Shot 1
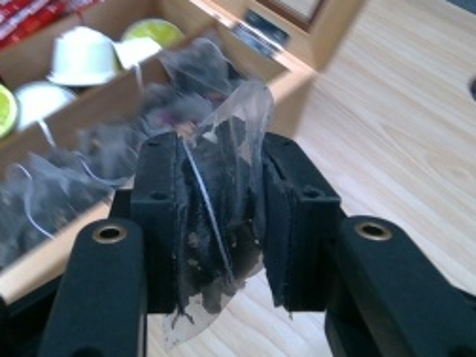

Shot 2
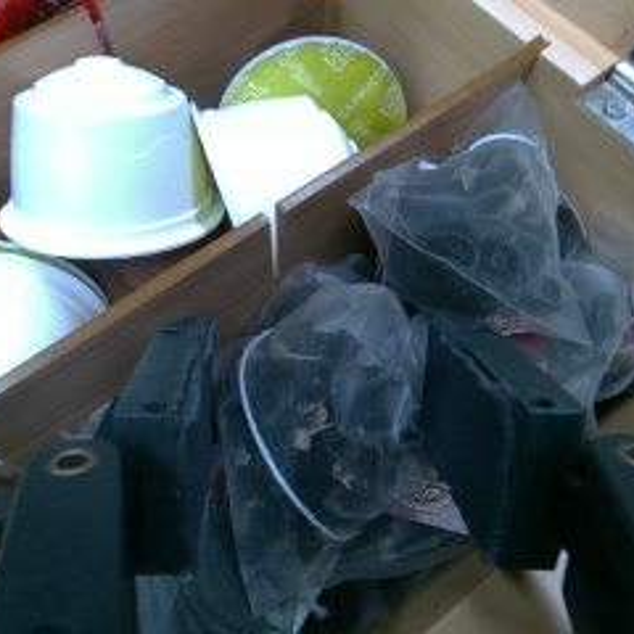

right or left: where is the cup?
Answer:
left
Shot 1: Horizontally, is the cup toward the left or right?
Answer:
left
